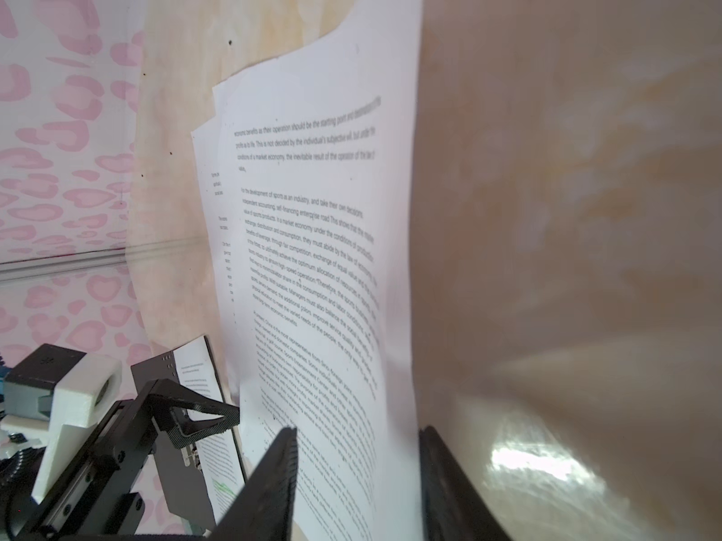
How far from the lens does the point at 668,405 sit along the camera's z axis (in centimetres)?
6.8

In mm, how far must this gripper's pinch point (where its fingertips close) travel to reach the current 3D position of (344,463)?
96

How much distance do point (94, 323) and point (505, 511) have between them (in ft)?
3.189

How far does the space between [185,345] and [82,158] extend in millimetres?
325

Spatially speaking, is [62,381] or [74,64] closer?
[62,381]

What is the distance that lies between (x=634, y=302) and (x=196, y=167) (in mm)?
293

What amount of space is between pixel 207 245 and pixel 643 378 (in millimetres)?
292

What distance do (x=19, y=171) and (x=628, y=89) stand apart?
693mm

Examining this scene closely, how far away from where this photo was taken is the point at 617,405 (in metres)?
0.075

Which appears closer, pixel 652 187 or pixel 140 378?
pixel 652 187

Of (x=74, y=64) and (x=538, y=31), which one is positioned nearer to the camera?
(x=538, y=31)

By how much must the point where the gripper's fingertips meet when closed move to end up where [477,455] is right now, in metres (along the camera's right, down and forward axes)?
(0.044, 0.010, 0.013)

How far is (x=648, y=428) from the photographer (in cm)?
7.2

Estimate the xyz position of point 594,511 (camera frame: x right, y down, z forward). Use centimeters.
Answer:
(6.3, 6.1, 8.4)

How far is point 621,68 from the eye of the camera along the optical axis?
6.3 centimetres

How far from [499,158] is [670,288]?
0.046 meters

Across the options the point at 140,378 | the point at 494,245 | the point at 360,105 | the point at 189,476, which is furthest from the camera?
the point at 140,378

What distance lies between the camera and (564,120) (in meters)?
0.072

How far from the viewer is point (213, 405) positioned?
0.882ft

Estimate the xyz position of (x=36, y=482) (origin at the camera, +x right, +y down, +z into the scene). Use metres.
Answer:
(-0.202, 0.123, 0.183)

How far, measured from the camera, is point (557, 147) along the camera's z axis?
74 millimetres

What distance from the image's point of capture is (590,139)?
0.227 ft

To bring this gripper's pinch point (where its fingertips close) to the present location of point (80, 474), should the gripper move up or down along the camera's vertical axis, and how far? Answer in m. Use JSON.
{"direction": "down", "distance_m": 0.079}

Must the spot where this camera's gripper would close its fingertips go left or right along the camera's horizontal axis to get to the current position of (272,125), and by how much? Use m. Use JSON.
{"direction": "left", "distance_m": 0.044}

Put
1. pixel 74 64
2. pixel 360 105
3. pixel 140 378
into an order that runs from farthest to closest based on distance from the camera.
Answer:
pixel 140 378, pixel 74 64, pixel 360 105

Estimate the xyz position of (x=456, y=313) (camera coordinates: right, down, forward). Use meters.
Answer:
(0.032, 0.013, 0.102)

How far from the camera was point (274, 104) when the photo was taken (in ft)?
0.508
